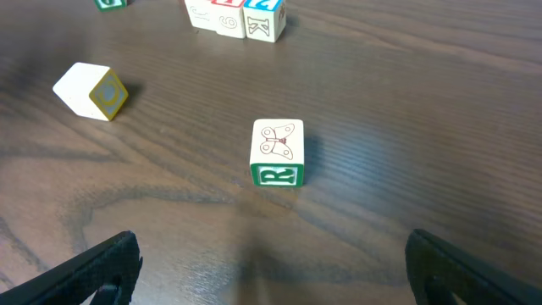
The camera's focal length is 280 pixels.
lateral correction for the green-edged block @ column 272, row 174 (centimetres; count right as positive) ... +0.2
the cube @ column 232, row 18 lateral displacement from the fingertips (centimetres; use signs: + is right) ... -3.3
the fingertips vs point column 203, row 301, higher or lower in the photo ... higher
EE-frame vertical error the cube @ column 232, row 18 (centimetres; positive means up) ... +7.7
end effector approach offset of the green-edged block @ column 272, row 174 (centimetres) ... 6.8
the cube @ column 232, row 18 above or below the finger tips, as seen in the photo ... above
